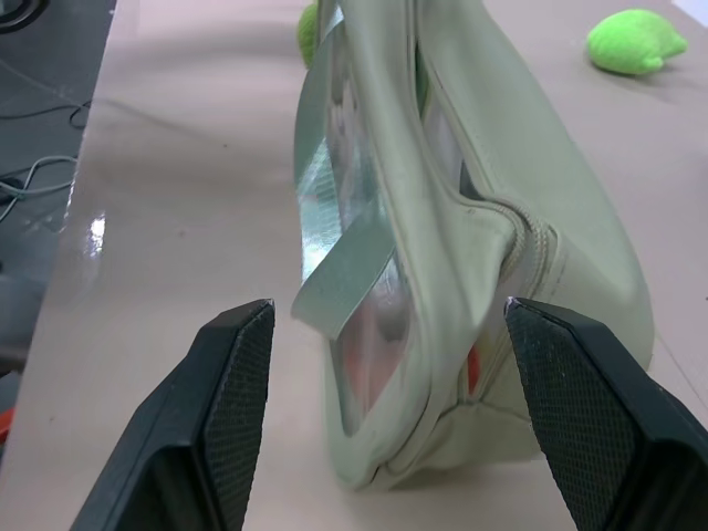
How much farther into the scene does point (540,102) lie than point (574,279)? (in m) Roughly is fine. -> Roughly 0.04 m farther from the camera.
Looking at this photo, what's the depth of point (118,277)? (in m) Roughly is fine. -> About 0.26 m.
Figure out the depth difference between point (605,34) and the closer point (590,358)
(in m) Roughly is fine. -> Around 0.40 m deeper.
Could you work out the distance between point (215,129) and point (540,102)? (in m) Roughly is fine. -> My estimate is 0.28 m.
How far away from the viewer does point (215,129) sit? (in m) Roughly is fine. -> Approximately 0.36 m.
